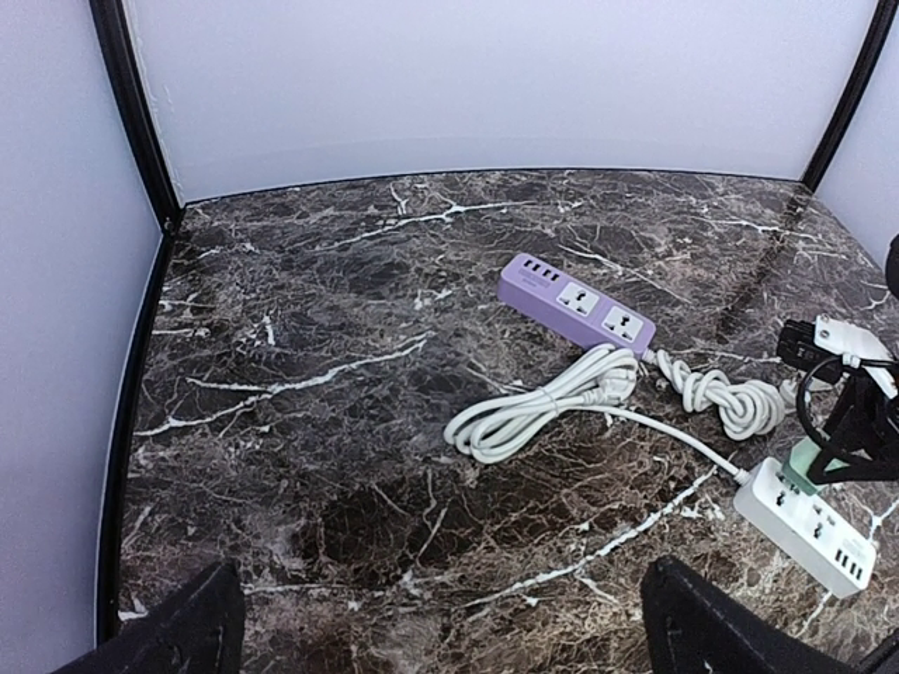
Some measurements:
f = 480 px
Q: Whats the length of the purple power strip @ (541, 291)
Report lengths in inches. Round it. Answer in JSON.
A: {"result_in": 6}
